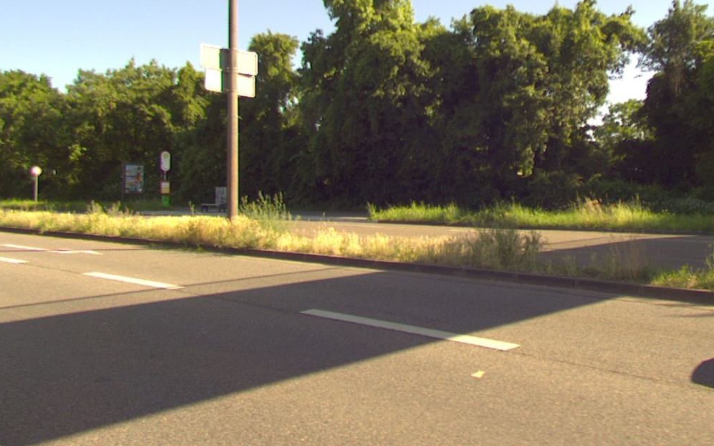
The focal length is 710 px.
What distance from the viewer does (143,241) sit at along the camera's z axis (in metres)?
18.6

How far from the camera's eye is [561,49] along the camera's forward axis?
108 ft

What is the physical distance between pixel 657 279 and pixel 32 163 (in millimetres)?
61860

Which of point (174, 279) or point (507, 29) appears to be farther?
point (507, 29)

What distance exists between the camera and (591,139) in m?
38.9

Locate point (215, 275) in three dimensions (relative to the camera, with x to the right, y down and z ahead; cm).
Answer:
(-219, 78, 1161)

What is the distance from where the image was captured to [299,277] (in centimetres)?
1098

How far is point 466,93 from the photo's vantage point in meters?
38.1

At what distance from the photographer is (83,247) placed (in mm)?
17592

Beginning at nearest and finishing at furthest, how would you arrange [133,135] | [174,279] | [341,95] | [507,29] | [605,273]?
[605,273]
[174,279]
[507,29]
[341,95]
[133,135]

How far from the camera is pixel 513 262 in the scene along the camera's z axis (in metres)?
10.7

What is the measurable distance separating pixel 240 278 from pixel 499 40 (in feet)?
93.5

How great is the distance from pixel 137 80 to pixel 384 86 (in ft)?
101

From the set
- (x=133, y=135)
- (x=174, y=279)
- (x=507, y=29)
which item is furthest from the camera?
(x=133, y=135)

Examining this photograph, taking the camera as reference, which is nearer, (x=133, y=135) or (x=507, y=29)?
(x=507, y=29)

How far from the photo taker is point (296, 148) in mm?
46001

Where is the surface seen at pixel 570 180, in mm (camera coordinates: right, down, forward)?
(10039, -1930, 32245)

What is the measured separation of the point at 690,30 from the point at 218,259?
2762 cm

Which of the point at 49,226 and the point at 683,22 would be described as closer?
the point at 49,226

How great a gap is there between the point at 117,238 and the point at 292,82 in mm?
30862

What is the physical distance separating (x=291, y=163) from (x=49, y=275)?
112ft

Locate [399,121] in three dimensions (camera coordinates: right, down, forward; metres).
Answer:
(2.43, -5.49, 39.05)

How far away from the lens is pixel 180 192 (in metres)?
53.4
